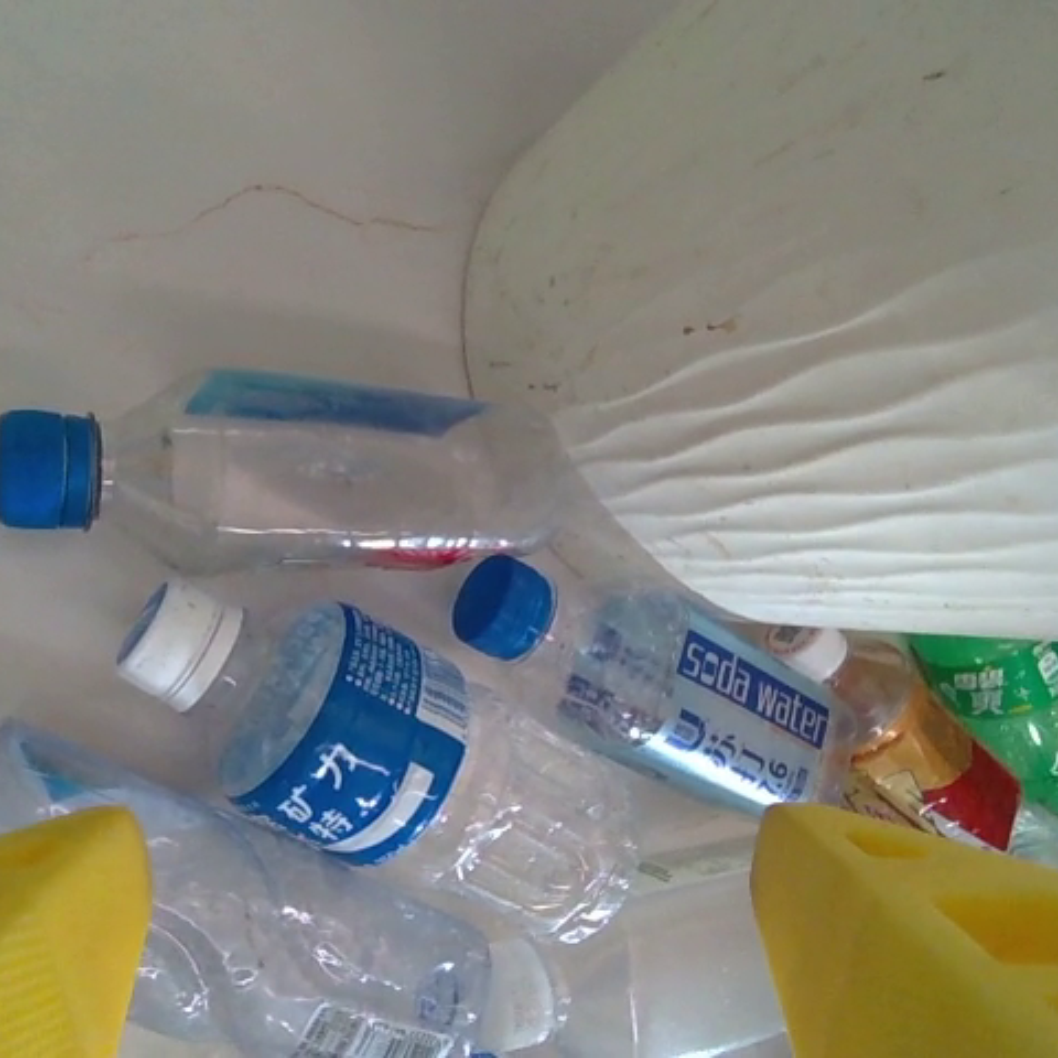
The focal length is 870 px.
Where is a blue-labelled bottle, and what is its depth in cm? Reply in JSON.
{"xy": [638, 673], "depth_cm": 27.9}
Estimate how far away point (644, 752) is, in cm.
28.9
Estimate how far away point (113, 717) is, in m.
0.249
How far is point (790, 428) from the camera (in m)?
0.209
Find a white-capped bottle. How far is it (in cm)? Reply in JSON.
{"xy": [285, 953], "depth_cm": 21.4}
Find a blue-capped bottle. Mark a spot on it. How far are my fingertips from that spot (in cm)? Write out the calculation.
Where the fingertips would meet: at (449, 850), depth ≈ 9.4 cm
Blue-capped bottle: at (241, 468), depth ≈ 22.4 cm
Ahead = object depth - fingertip depth = 22.4 - 9.4 = 13.0 cm
Right of the fingertips ≈ -5.2 cm
Down from the fingertips ≈ -5.0 cm
Distance = √(ahead² + right² + down²) = √(13.0² + (-5.2)² + (-5.0)²) = 14.9 cm
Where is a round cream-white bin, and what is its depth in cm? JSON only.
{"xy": [794, 276], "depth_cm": 19.1}
